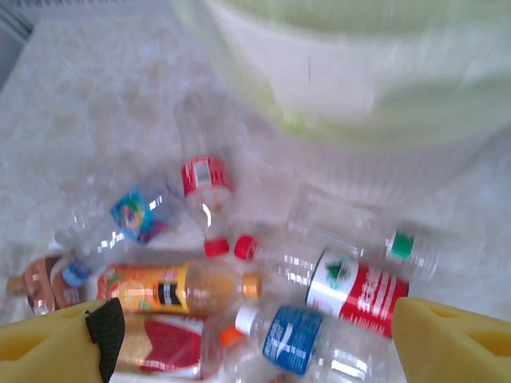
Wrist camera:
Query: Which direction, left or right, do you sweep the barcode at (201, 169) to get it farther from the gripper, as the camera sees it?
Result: left
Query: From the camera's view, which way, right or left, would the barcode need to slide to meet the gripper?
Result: right
